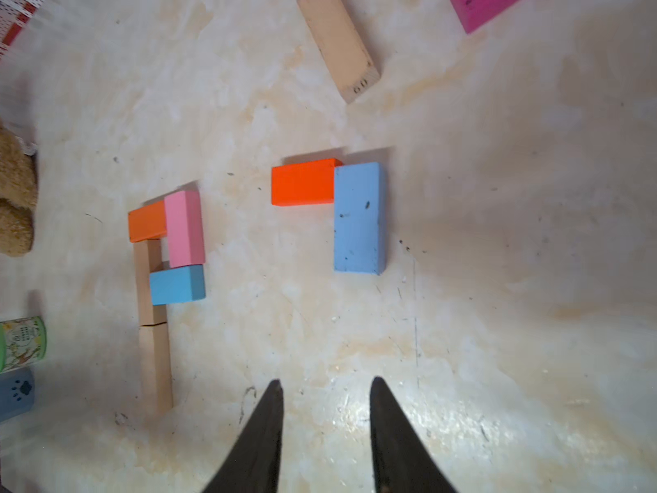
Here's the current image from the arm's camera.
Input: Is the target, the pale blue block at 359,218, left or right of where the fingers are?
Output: Right
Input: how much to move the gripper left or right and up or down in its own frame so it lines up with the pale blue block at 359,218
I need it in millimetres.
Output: Right by 22 millimeters, up by 27 millimeters
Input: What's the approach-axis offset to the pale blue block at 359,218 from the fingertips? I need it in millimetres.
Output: Around 88 millimeters
